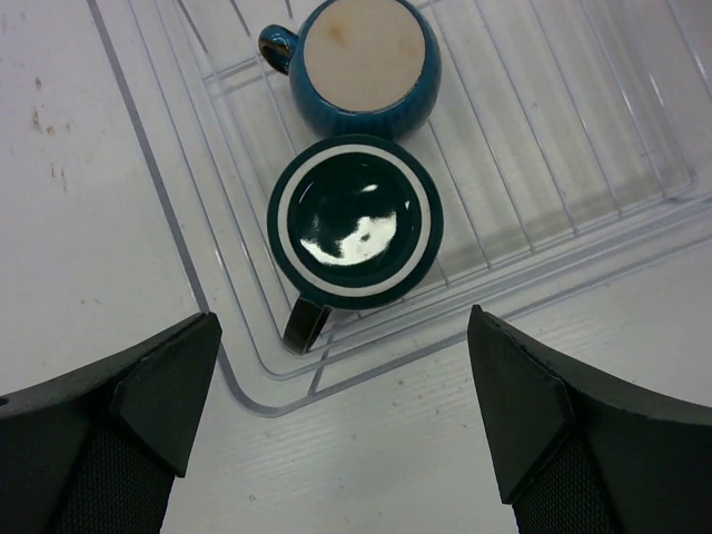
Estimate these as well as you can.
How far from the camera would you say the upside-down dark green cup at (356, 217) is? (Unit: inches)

7.7 in

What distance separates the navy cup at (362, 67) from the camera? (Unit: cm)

21.7 cm

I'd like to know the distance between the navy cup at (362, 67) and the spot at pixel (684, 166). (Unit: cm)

23.2 cm

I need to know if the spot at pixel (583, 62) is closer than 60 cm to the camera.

yes

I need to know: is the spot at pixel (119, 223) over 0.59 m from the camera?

no

